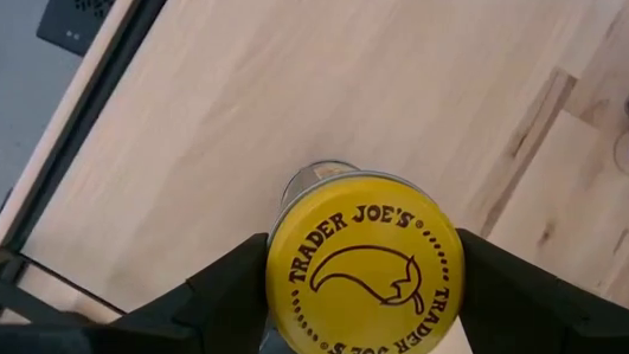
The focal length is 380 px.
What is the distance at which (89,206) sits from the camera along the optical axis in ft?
0.69

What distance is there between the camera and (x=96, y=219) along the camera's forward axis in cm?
21.0

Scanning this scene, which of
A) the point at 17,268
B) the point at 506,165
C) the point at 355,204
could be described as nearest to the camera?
the point at 355,204

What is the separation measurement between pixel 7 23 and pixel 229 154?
4.504 feet

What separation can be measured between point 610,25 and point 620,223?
0.19 meters

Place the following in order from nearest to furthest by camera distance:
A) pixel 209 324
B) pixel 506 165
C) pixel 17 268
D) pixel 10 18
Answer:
pixel 209 324 → pixel 17 268 → pixel 506 165 → pixel 10 18

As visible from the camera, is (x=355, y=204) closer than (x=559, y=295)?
No

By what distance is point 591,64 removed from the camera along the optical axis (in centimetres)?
35.2

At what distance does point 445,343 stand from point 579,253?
0.16 m

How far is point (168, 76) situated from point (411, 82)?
5.10 inches

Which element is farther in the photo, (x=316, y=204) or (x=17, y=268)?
(x=17, y=268)

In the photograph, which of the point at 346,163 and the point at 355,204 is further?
the point at 346,163

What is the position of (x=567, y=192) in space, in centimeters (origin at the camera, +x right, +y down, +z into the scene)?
(24.4, 1.5, 35.7)

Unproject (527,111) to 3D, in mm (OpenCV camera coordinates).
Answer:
(201, -61, 354)

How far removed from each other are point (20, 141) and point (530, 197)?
4.558 ft

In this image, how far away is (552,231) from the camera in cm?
35.9

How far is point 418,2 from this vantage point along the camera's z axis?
0.671 ft

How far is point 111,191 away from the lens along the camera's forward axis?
8.22 inches

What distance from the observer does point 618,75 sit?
1.156ft

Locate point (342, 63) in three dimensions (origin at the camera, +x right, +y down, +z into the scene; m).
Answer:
(0.015, -0.061, 0.206)

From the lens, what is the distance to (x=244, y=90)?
207 mm

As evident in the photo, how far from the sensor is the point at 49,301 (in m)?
0.21

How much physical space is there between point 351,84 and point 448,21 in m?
0.06
